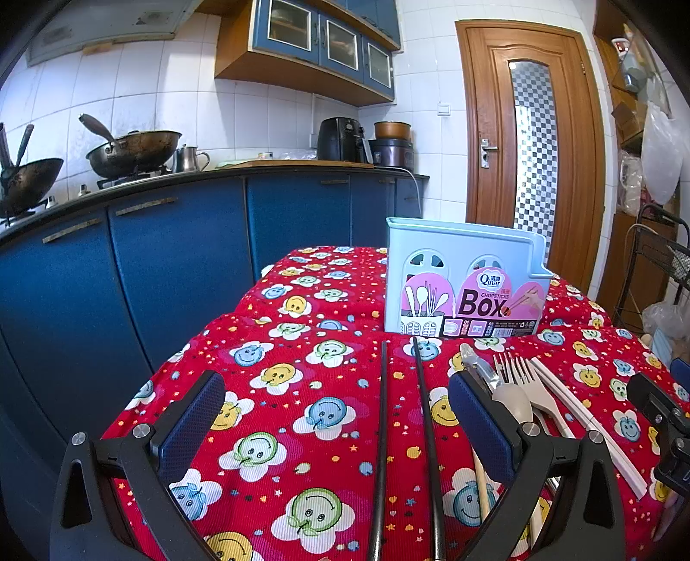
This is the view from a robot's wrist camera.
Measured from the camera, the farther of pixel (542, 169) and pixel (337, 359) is pixel (542, 169).
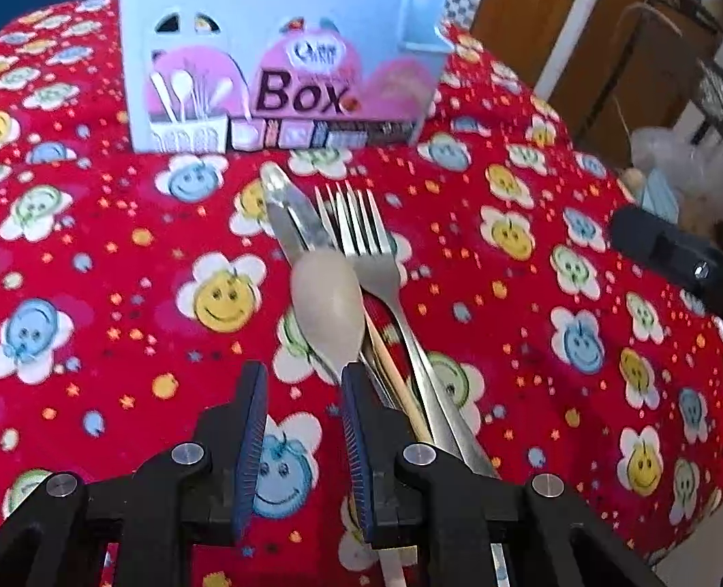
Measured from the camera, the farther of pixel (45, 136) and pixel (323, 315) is pixel (45, 136).
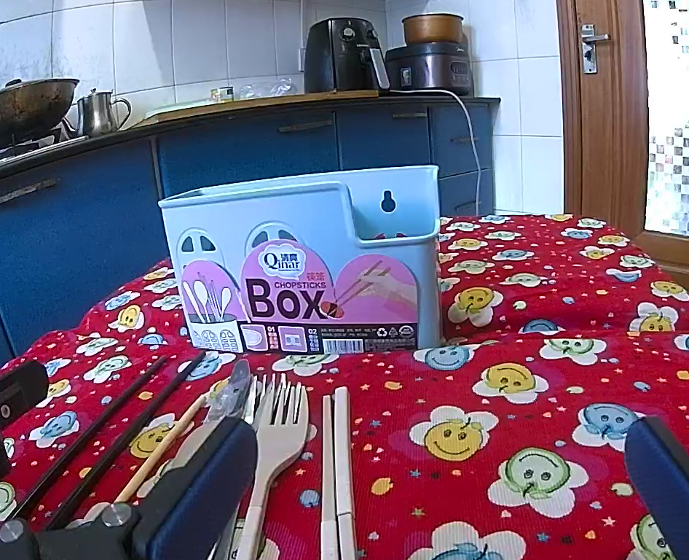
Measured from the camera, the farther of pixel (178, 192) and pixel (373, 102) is pixel (373, 102).
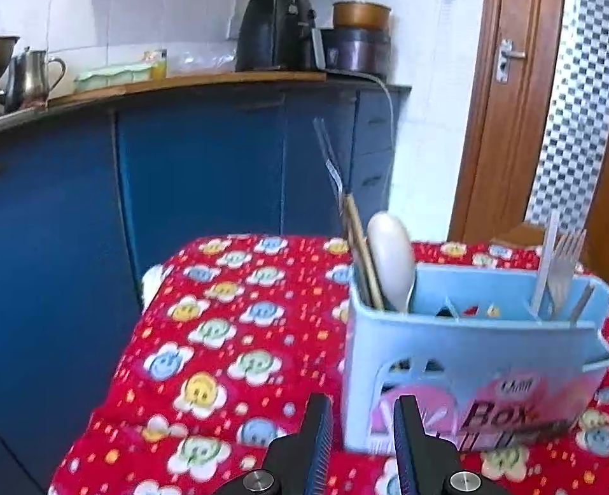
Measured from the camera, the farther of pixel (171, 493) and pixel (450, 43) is pixel (450, 43).
